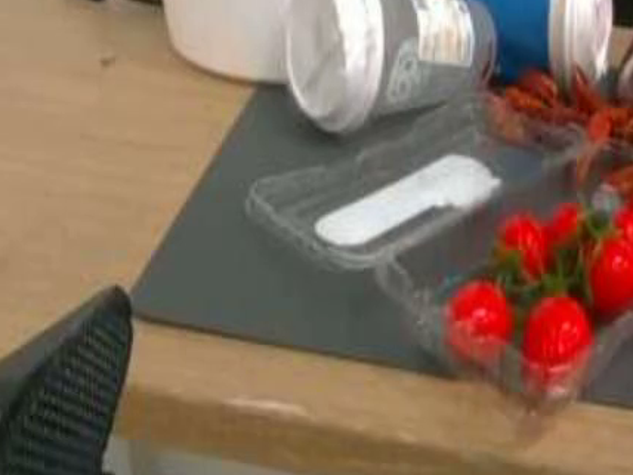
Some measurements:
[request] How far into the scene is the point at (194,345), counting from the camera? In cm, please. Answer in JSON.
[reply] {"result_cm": 30.5}
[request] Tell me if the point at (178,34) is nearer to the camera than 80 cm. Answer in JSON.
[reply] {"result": true}
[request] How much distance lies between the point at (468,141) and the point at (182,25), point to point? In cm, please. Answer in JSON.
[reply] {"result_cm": 22.5}
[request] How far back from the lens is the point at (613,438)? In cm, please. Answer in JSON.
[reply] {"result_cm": 27.3}
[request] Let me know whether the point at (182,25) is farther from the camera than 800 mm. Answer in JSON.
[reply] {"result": false}
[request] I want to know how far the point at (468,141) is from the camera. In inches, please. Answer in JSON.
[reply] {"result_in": 18.1}
